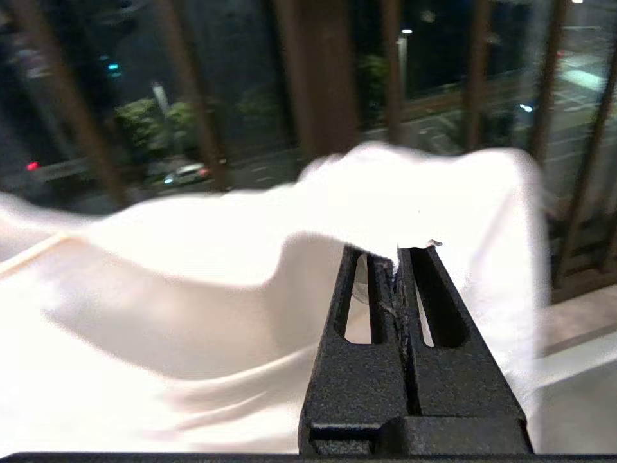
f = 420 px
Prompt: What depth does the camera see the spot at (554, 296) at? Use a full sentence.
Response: Relative to the camera, the spot at (554, 296) sits at a depth of 81.5 centimetres.

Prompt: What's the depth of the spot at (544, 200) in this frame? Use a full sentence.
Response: Along the camera's viewing axis, the spot at (544, 200) is 75.2 centimetres out.

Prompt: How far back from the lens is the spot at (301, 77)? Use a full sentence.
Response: Measured from the camera, the spot at (301, 77) is 50.1 centimetres away.

